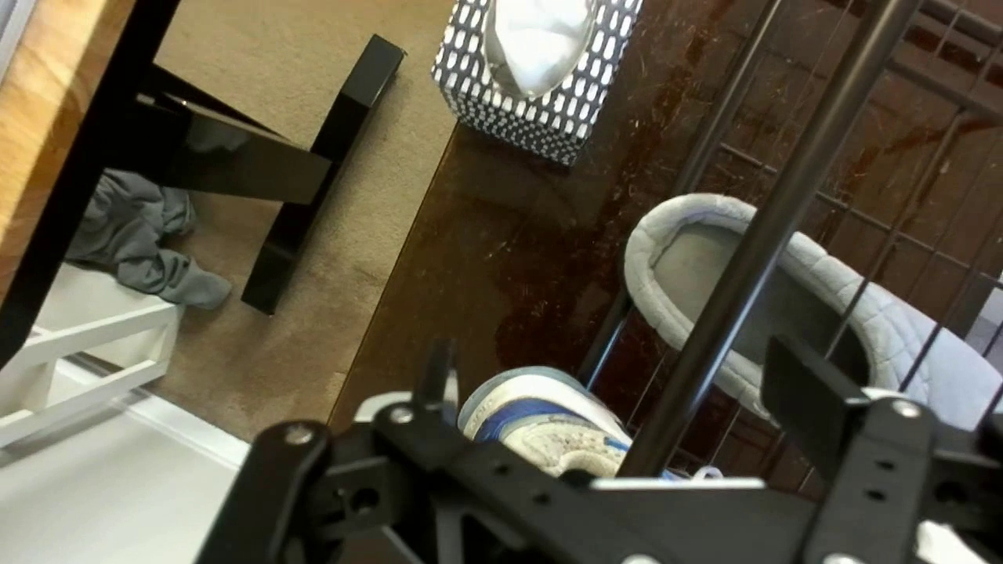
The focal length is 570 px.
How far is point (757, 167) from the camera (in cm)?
49.7
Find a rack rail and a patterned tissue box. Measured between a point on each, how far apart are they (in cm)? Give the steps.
Rack rail: pixel (776, 220), depth ~ 19.1 cm
Patterned tissue box: pixel (540, 117), depth ~ 37.5 cm
Gap across the image ~ 11.1 cm
Depth gap = 37.5 - 19.1 = 18.4 cm
Total distance = sqrt(gap across the image**2 + depth gap**2) = sqrt(11.1**2 + 18.4**2) = 21.5 cm
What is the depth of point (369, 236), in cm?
131.4
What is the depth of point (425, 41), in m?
1.250
